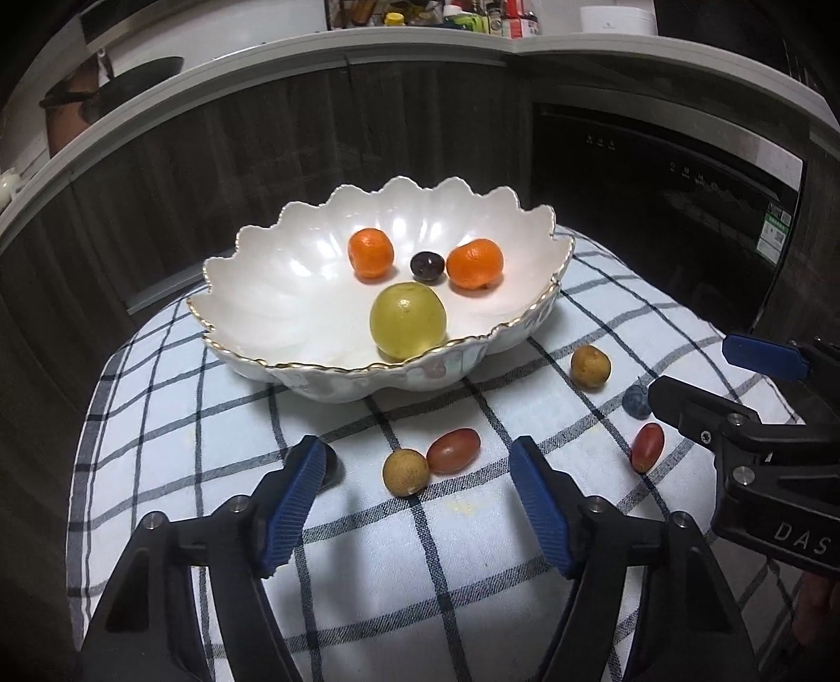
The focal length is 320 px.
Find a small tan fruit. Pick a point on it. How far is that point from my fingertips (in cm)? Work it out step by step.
Where the fingertips would meet: pixel (415, 441), depth: about 13.1 cm
Small tan fruit: pixel (405, 472), depth: about 14.0 cm
Ahead = object depth - fingertip depth = 14.0 - 13.1 = 0.9 cm
Right of the fingertips: about -0.5 cm
Down from the fingertips: about 1.7 cm
Distance = sqrt(ahead^2 + right^2 + down^2) = sqrt(0.9^2 + (-0.5)^2 + 1.7^2) = 2.0 cm
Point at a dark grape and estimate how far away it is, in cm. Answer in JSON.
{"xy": [427, 266], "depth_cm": 25.7}
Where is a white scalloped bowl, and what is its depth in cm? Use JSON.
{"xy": [252, 273], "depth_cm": 25.6}
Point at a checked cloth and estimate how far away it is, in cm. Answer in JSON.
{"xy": [420, 603], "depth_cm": 10.9}
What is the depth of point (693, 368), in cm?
17.3
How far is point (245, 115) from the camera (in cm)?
38.7
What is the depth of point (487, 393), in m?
0.191
